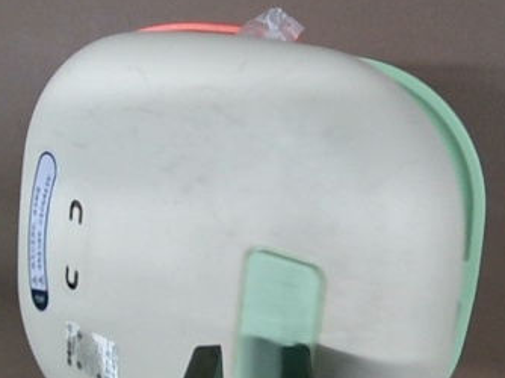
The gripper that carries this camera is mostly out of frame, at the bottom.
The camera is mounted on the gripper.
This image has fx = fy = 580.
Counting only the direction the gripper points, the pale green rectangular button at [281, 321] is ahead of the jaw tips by 0.7 cm.
